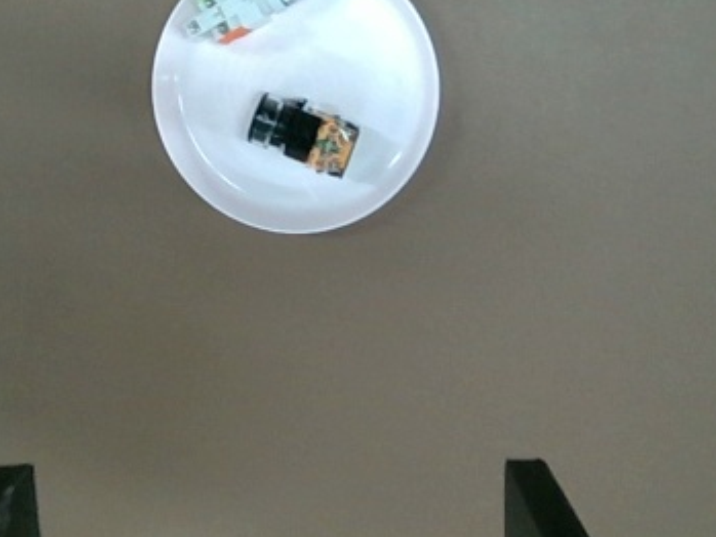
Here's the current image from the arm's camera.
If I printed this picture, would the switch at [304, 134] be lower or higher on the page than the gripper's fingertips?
higher
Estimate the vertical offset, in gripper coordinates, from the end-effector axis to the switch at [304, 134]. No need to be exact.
0.05m up
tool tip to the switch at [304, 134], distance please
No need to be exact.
0.35m
